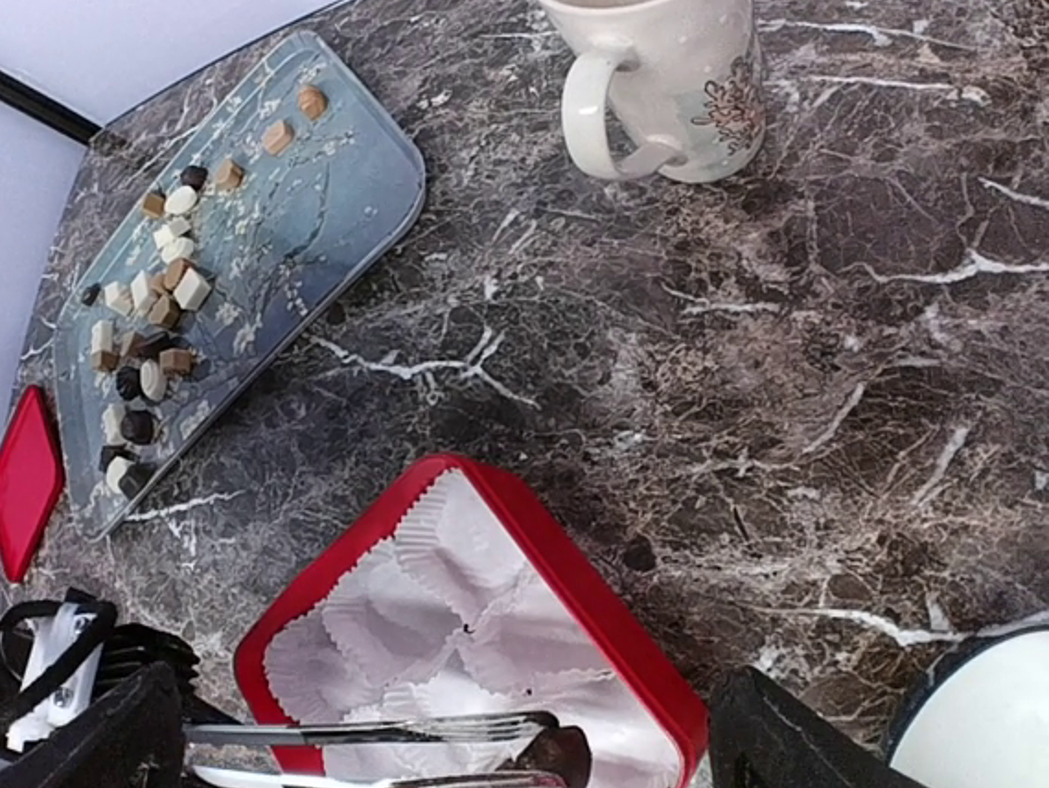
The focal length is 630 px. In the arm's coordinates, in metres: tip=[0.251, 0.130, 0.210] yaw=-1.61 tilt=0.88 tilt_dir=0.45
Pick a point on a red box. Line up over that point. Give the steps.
Red box: pixel (657, 685)
Going straight down, the gripper lands at: (669, 622)
Gap right in the image ≈ 0.002 m
Gap up in the image ≈ -0.022 m
Image right, in the arm's axes = (cos(yaw), sin(yaw)) = (cos(-1.61), sin(-1.61)) = (-0.039, -0.999)
Image up, in the arm's axes = (-sin(yaw), cos(yaw)) = (0.999, -0.039)
Move = gap right * image right + gap up * image up = 0.002 * (-0.039, -0.999) + (-0.022) * (0.999, -0.039) = (-0.022, -0.001) m
Goal = tip + move = (0.251, 0.130) + (-0.022, -0.001) = (0.229, 0.129) m
Distance to move = sqrt((-0.022)^2 + (-0.001)^2) = 0.022 m
Lined up before moving (within 0.02 m)? 0.022 >= 0.02, so no
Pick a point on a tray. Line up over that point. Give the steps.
Tray: pixel (319, 208)
Going straight down, the gripper lands at: (669, 622)
Gap right in the image ≈ -0.217 m
Gap up in the image ≈ 0.284 m
Image right, in the arm's axes = (cos(yaw), sin(yaw)) = (cos(-1.61), sin(-1.61)) = (-0.039, -0.999)
Image up, in the arm's axes = (-sin(yaw), cos(yaw)) = (0.999, -0.039)
Move = gap right * image right + gap up * image up = -0.217 * (-0.039, -0.999) + 0.284 * (0.999, -0.039) = (0.292, 0.206) m
Goal = tip + move = (0.251, 0.130) + (0.292, 0.206) = (0.543, 0.336) m
Distance to move = sqrt(0.292^2 + 0.206^2) = 0.357 m
Lined up before moving (within 0.02 m)? 0.357 >= 0.02, so no
